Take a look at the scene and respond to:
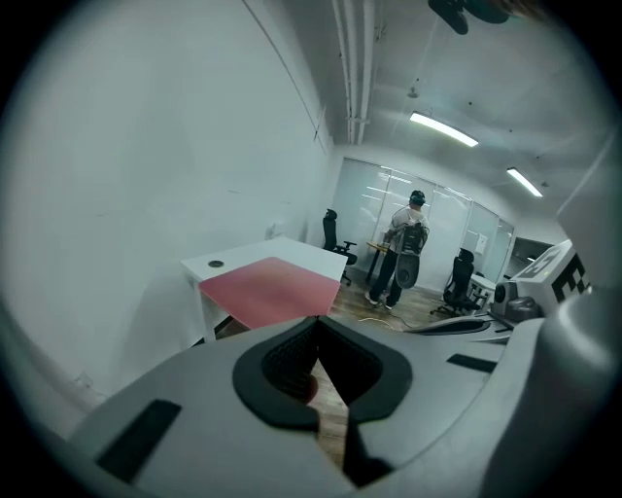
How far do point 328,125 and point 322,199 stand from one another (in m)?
1.486

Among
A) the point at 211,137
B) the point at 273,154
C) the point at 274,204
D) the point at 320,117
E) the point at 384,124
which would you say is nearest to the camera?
the point at 211,137

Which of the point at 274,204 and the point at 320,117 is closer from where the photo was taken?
the point at 274,204

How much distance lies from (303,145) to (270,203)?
34.41 inches

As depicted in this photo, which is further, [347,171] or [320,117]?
[347,171]

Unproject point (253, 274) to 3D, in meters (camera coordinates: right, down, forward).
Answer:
(-0.229, 0.116, 0.542)

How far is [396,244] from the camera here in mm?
1740

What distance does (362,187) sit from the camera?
2.977 metres

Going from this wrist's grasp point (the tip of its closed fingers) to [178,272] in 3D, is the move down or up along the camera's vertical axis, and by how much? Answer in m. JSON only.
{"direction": "down", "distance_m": 0.084}

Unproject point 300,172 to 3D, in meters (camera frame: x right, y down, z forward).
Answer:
(-0.137, -0.902, 1.707)

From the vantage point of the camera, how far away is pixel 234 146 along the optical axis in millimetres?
681

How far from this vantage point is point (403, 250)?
1.610 metres

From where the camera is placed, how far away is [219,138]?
0.566 m

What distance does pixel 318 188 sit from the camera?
268.7 centimetres

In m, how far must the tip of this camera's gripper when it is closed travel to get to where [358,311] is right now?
1.889

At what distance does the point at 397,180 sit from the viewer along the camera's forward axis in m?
2.768

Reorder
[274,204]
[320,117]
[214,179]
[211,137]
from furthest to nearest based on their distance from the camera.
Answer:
[320,117], [274,204], [214,179], [211,137]

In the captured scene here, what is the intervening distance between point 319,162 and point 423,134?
260.1 cm

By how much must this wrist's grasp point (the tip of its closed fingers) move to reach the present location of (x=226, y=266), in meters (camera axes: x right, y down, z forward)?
(-0.357, 0.037, 0.439)

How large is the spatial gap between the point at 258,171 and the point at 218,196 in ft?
1.276

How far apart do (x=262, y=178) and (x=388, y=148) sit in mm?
3062

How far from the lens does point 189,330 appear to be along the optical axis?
658 mm

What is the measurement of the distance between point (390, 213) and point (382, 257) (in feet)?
3.186

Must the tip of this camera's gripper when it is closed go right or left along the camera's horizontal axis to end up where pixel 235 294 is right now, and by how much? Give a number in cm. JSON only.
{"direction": "left", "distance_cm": 24.1}

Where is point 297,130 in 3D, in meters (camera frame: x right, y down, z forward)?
(-0.142, -1.169, 1.271)

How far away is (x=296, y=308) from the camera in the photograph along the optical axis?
0.422m

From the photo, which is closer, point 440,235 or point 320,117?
point 320,117
